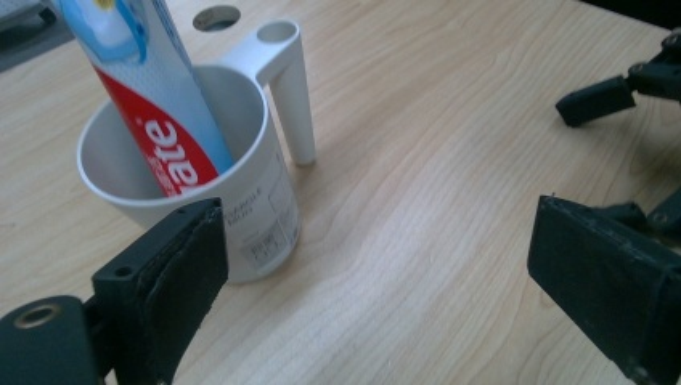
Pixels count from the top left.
Between pixel column 548, row 348 and pixel column 606, row 249, the one that comes first in depth is pixel column 606, row 249.
A straight line from the side handle at column 293, row 101 to pixel column 240, row 113 would be 3.4 cm long.
The side handle at column 293, row 101 is at a depth of 19.1 cm.
From the viewpoint of this photo, pixel column 240, row 113 is 16.8 cm away.
The camera is separated from pixel column 395, row 159 by 24.4 cm.
